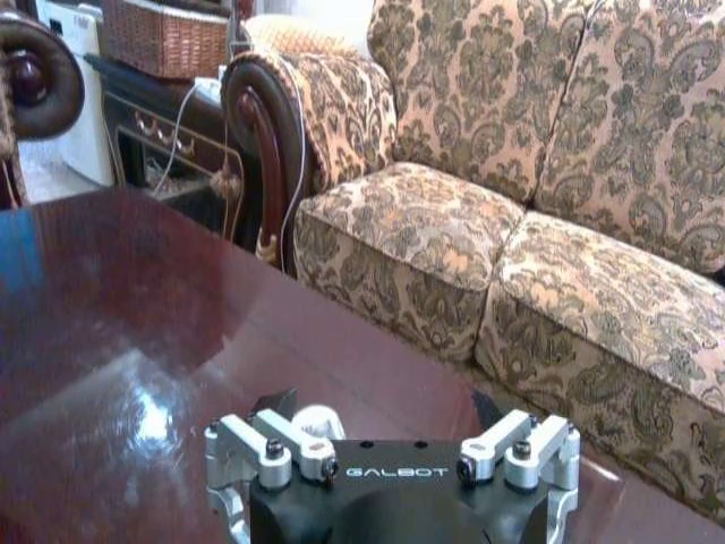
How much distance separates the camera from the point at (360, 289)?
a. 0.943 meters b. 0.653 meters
a. 0.943 meters

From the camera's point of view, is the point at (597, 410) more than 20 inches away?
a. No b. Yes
b. Yes

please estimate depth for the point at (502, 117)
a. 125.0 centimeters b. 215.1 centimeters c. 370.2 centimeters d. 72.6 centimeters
a. 125.0 centimeters

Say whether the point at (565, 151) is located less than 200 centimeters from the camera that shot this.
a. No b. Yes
b. Yes

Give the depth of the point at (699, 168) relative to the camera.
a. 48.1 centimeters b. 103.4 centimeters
b. 103.4 centimeters

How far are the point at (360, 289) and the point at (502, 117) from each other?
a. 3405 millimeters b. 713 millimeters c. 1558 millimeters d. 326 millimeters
b. 713 millimeters

